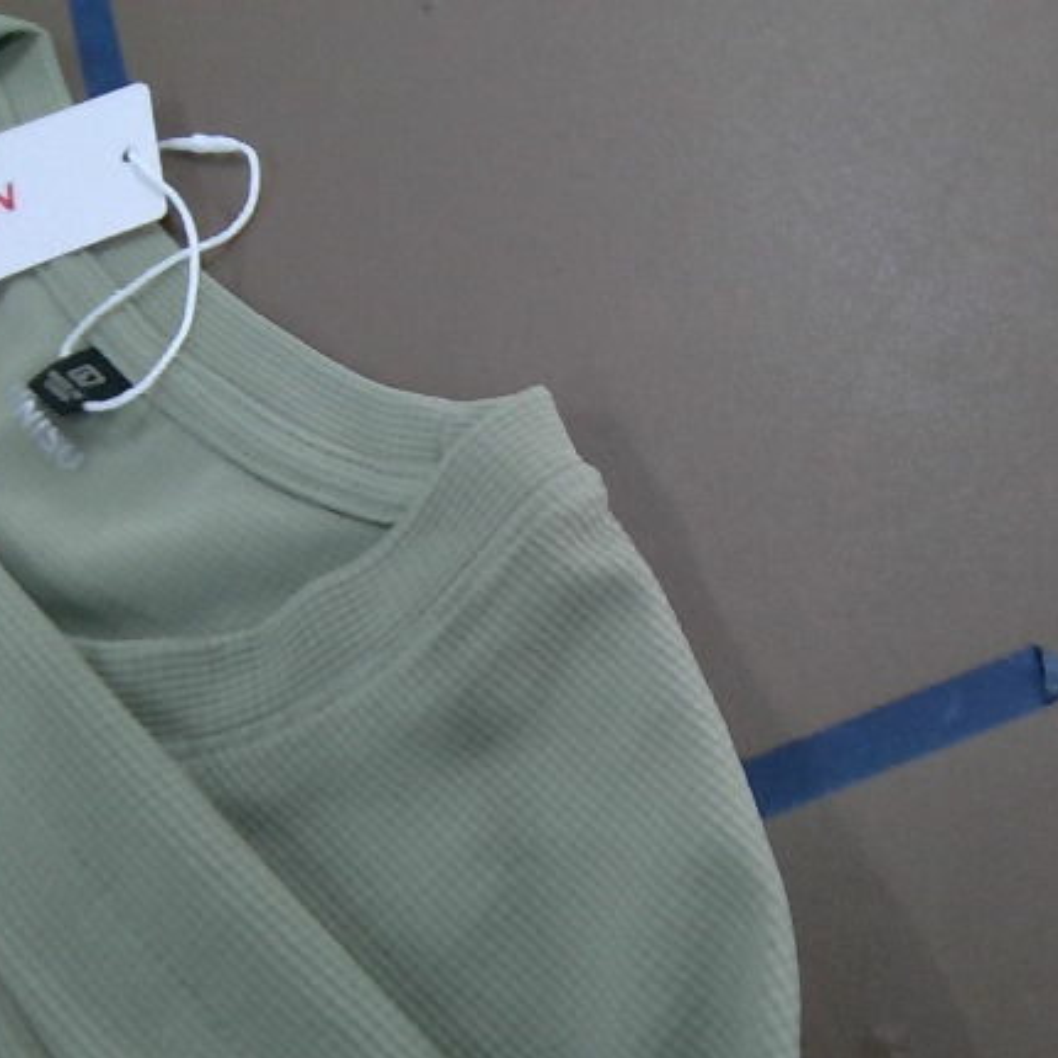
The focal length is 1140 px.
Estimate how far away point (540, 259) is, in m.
0.22
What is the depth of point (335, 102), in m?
0.24
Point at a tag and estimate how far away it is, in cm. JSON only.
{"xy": [79, 380], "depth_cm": 22.4}
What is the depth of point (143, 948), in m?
0.18
